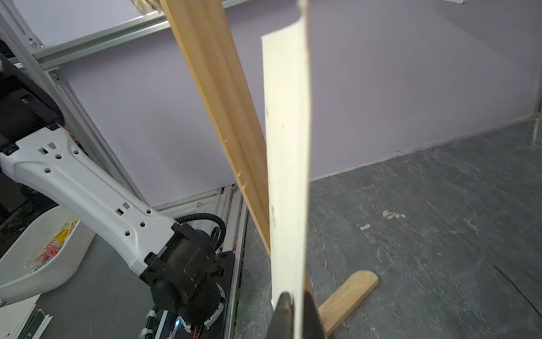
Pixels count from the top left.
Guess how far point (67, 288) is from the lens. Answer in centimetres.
60.7 centimetres
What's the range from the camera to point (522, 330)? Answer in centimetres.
28.2 centimetres
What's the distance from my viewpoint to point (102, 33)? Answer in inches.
20.1 inches
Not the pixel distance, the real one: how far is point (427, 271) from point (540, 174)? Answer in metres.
0.273 metres
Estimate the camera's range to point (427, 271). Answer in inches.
14.5 inches
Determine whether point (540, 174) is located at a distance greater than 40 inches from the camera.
nope
